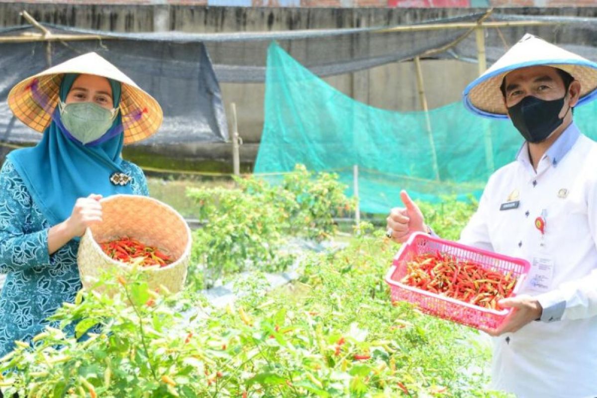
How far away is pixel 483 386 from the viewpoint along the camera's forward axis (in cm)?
247

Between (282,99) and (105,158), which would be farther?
(282,99)

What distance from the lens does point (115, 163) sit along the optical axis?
2.80 m

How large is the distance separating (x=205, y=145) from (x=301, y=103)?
5089 millimetres

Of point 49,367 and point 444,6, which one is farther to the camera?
point 444,6

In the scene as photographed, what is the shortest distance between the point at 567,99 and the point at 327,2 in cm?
1325

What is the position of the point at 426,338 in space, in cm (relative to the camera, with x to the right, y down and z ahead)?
(40, 44, 247)

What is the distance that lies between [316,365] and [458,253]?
1284mm

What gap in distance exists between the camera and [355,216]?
300 inches

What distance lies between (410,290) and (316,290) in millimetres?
566

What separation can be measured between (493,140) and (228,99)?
18.2 feet

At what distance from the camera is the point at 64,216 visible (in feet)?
8.46

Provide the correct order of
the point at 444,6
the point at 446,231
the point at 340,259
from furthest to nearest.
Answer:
the point at 444,6 > the point at 446,231 > the point at 340,259

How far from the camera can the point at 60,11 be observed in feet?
38.9

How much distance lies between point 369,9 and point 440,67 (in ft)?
4.98

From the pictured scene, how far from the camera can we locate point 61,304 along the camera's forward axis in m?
2.56

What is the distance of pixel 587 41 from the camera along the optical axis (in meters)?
7.76

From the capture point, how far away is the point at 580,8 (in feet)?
42.6

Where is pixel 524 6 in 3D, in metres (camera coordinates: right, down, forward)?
(4.17, -3.55, 14.49)

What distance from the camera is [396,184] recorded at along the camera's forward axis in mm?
7992

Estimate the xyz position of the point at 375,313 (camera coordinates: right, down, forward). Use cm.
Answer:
(25, 38, 259)

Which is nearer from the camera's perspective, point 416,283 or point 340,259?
point 416,283

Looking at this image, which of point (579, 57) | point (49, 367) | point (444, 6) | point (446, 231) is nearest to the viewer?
point (49, 367)
